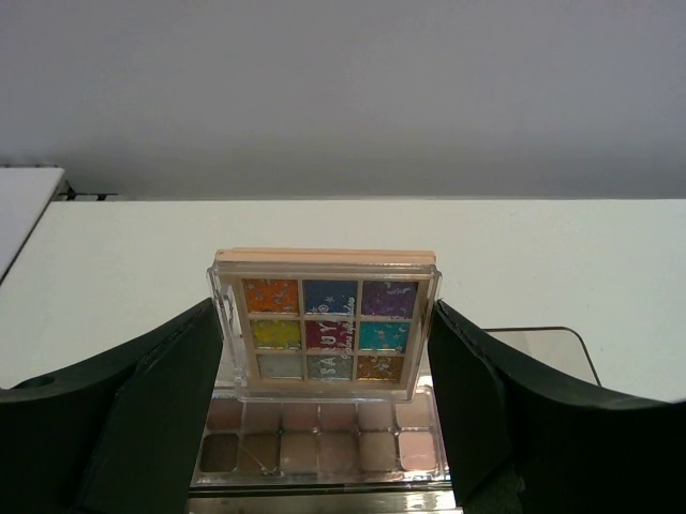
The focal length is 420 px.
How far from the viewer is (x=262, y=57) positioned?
12.79 inches

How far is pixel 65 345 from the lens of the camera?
0.290 m

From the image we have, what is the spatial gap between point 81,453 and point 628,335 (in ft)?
1.103

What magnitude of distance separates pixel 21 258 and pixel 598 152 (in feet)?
1.690

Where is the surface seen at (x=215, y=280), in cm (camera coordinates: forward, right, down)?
(13.2, -4.0, 0.5)

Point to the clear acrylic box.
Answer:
(557, 343)

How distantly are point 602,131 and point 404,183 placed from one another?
0.184 m

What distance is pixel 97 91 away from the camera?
1.129ft

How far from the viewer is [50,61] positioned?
0.326 m

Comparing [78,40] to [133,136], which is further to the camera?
[133,136]

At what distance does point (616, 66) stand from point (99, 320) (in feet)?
1.459

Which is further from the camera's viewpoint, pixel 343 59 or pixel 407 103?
pixel 407 103

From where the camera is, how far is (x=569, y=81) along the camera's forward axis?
341 millimetres

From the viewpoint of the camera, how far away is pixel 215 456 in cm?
21.3

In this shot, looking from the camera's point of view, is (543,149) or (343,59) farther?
(543,149)

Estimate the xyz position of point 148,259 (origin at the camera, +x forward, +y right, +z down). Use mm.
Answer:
(338, -157, -3)

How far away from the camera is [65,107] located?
0.355 m

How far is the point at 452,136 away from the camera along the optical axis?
38.0 cm
